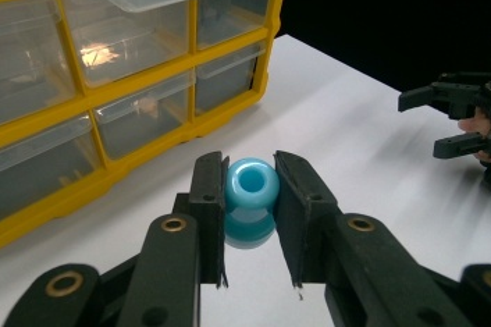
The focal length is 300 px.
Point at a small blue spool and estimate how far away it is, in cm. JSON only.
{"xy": [252, 184], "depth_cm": 9.7}
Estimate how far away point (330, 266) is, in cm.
7.4
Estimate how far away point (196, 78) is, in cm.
33.6
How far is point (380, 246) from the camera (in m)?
0.06
